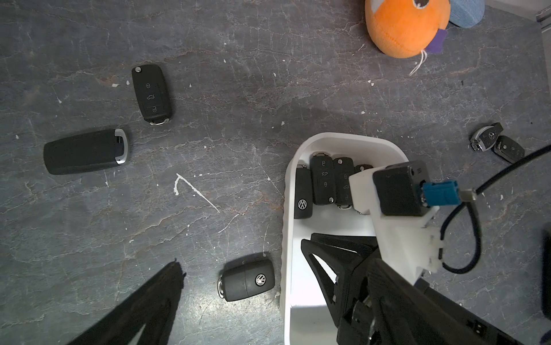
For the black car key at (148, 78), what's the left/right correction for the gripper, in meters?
left 0.152 m
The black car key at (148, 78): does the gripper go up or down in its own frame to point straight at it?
up
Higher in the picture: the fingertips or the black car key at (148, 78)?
the black car key at (148, 78)
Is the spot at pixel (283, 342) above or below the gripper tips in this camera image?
below
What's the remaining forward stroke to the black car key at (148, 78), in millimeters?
188 mm
